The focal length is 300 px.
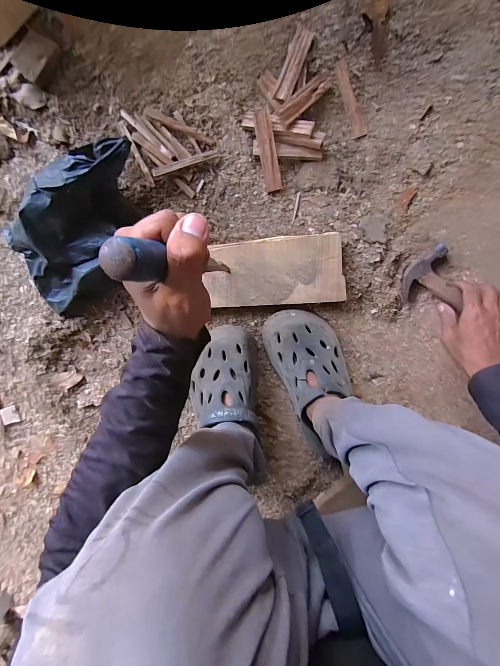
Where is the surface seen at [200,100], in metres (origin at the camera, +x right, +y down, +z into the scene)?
(-0.080, -0.379, 0.495)

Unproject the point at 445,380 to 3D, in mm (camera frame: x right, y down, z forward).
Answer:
(366, 89, 570)

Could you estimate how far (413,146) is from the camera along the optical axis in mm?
510

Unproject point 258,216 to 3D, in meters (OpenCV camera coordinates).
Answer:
(0.014, -0.201, 0.523)

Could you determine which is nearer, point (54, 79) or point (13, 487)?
point (54, 79)

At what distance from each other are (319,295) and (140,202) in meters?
0.35

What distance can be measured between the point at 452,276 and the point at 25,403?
85.0 cm

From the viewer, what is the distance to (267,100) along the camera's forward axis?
1.619 feet

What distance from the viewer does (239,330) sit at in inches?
20.01

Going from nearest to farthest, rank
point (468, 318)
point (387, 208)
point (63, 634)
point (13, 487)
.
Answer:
1. point (63, 634)
2. point (468, 318)
3. point (387, 208)
4. point (13, 487)

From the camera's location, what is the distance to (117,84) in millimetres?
495

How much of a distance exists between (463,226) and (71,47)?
2.272 ft

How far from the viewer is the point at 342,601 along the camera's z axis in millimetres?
279

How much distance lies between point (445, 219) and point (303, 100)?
30.2 cm

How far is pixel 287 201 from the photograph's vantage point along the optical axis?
1.693ft

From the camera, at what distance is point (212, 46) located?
1.551ft

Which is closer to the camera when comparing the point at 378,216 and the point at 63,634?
the point at 63,634

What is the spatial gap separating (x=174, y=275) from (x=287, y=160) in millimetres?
422

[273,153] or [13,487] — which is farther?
[13,487]

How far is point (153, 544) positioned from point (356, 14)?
72.4 cm

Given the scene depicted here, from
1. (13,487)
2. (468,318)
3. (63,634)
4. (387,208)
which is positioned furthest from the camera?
(13,487)

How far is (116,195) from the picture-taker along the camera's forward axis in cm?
49.6

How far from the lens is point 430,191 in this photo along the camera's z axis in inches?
20.22
